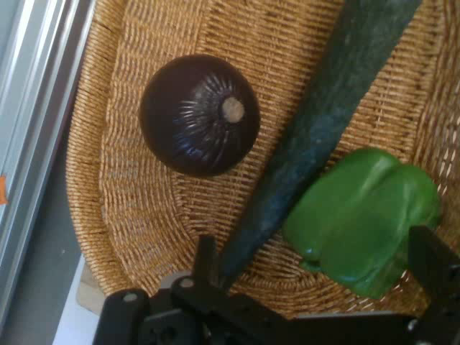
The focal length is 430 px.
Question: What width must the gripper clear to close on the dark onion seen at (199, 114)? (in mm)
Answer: about 80mm

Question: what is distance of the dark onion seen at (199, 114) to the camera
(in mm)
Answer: about 268mm

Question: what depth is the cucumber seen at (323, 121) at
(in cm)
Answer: about 26.9cm

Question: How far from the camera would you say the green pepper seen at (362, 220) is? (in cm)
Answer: about 24.4cm

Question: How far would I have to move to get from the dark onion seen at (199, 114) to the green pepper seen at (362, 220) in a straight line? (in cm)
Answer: about 11.5cm

